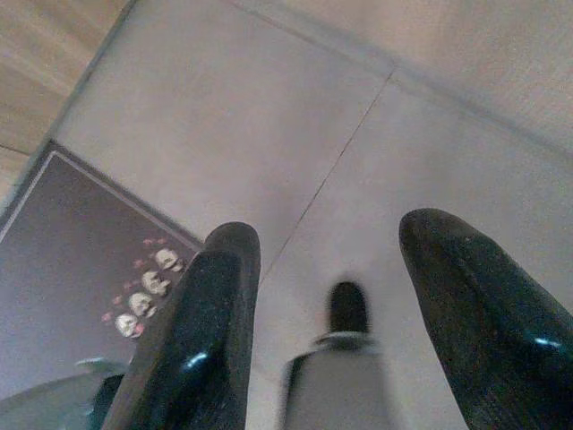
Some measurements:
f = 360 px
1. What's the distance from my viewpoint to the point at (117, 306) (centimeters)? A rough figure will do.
Roughly 70 centimeters
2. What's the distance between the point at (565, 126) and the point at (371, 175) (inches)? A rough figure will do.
Roughly 11 inches
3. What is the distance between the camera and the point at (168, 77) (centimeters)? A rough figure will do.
Roughly 74 centimeters
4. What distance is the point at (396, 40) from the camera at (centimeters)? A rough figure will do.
Roughly 54 centimeters
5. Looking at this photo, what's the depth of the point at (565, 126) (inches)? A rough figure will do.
Roughly 19 inches
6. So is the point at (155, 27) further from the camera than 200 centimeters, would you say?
No
